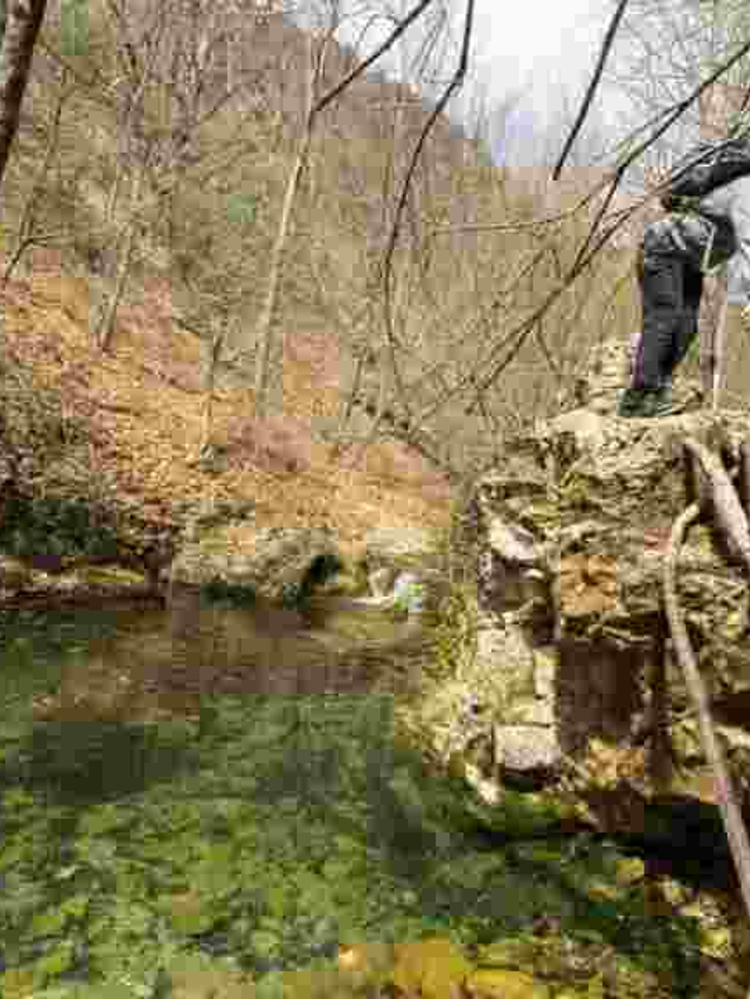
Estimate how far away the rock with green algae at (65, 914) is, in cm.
371.7
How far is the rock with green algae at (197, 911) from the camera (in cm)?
387.3
